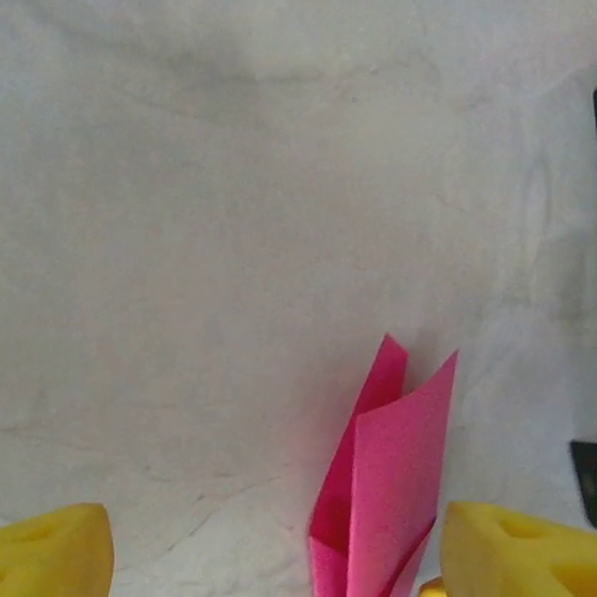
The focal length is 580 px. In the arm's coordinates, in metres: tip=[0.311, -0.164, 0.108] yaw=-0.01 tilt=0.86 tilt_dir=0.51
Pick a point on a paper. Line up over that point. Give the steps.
Paper: at (377, 500)
Going straight down, the gripper lands at: (41, 431)
Offset right in the image ≈ 0.120 m
Offset up in the image ≈ -0.047 m
Image right, in the arm's axes = (cos(yaw), sin(yaw)) = (cos(-0.01), sin(-0.01)) = (1.000, -0.010)
Image up, in the arm's axes = (-sin(yaw), cos(yaw)) = (0.010, 1.000)
Move = offset right · image right + offset up · image up = 0.120 · (1.000, -0.010) + (-0.047) · (0.010, 1.000) = (0.120, -0.048) m
New position = tip + move = (0.311, -0.164) + (0.120, -0.048) = (0.431, -0.212) m
Distance to move = √(0.120² + (-0.048)²) = 0.129 m
Lined up already (within 0.02 m)? 0.129 ≥ 0.02, so no
